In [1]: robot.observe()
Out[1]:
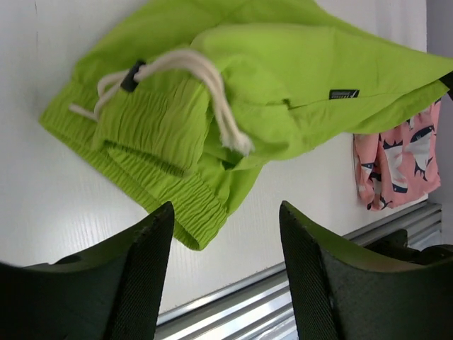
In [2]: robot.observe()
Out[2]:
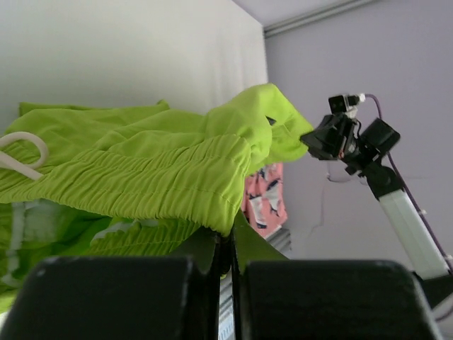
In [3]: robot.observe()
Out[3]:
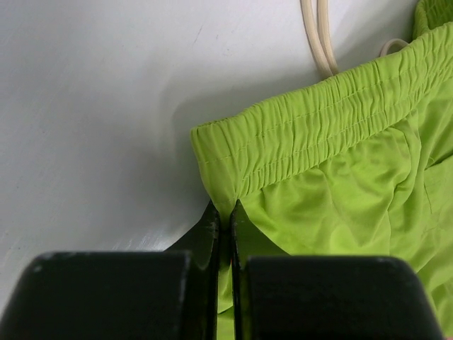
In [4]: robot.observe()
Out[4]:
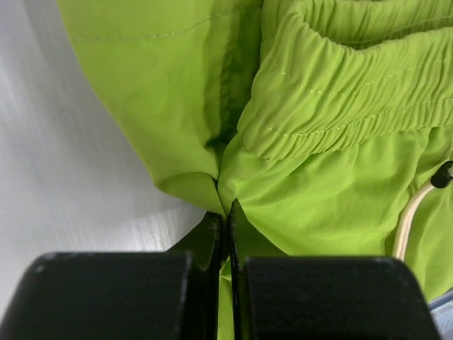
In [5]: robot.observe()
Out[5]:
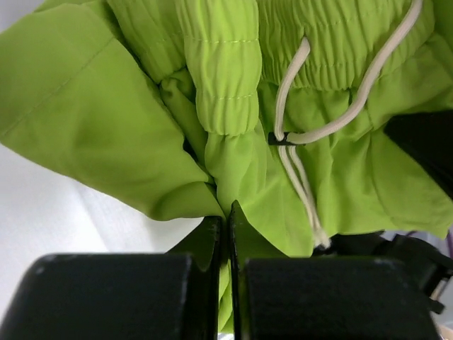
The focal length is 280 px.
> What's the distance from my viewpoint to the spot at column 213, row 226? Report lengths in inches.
4.2 inches
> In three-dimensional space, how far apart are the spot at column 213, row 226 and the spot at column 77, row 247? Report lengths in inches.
8.4 inches
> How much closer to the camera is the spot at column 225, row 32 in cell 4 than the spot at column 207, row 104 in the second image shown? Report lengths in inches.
20.3 inches
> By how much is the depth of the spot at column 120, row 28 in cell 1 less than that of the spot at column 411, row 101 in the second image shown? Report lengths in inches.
21.4 inches
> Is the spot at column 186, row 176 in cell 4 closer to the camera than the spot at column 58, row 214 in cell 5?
yes
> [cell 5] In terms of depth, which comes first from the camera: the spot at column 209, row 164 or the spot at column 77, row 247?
the spot at column 209, row 164
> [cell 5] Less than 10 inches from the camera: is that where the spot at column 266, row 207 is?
yes
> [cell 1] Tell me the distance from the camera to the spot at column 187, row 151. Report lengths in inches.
6.1 inches
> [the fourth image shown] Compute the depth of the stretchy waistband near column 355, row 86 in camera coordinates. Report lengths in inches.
4.8 inches
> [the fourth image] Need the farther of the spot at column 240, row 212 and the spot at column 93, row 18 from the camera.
the spot at column 240, row 212
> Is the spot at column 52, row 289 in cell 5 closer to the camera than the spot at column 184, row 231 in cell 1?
yes
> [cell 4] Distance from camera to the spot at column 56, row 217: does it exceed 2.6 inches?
yes
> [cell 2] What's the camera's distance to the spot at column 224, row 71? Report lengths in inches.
27.9 inches
